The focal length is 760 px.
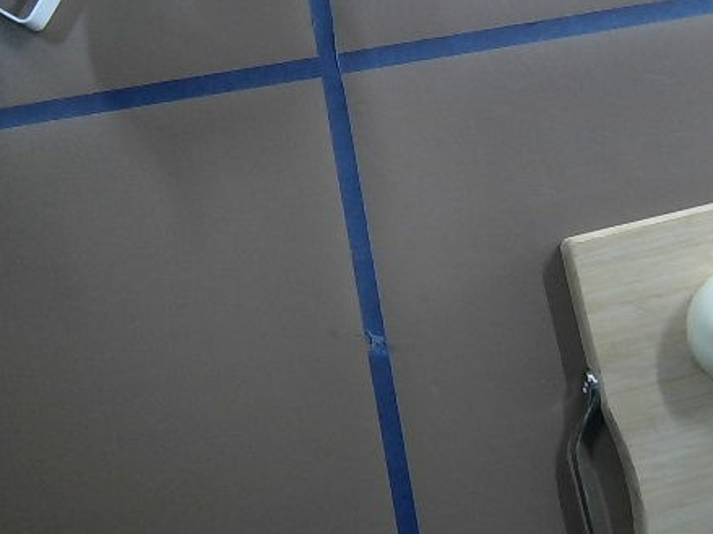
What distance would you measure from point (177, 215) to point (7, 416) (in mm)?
123

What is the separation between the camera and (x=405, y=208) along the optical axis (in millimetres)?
358

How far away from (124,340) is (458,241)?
6.47 inches

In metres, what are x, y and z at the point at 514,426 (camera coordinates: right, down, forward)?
(0.075, 0.076, 0.358)

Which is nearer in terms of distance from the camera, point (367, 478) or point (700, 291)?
point (700, 291)

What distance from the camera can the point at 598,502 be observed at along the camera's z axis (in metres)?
0.356

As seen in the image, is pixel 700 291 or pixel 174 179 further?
pixel 174 179

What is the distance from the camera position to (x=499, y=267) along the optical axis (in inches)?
14.04

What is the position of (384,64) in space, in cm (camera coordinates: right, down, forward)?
(1.3, -9.7, 35.7)

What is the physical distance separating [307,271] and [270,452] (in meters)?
0.087

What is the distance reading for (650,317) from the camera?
1.114 feet

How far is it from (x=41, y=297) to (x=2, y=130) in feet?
0.266

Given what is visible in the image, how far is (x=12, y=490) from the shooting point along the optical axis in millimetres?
366

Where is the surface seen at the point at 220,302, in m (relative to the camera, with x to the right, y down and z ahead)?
(-0.064, 0.017, 0.362)

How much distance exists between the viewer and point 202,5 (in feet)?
1.180

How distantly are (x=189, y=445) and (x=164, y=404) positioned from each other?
2.2 cm

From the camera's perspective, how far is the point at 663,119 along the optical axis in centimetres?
35.2

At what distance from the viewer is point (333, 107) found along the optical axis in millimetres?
358

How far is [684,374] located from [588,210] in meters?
0.087

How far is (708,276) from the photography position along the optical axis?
1.109ft

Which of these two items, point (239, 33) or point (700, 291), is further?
point (239, 33)
